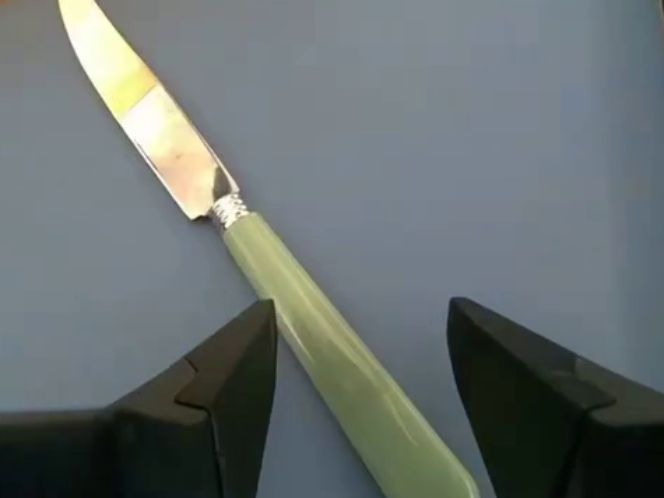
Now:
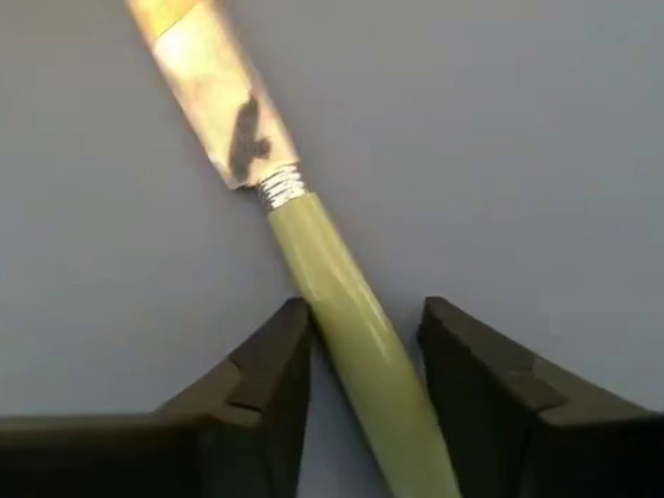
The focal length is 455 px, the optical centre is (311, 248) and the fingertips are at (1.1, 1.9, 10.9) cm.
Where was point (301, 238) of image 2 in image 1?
[251, 249]
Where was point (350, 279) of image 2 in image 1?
[301, 282]
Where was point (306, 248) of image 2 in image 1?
[258, 257]
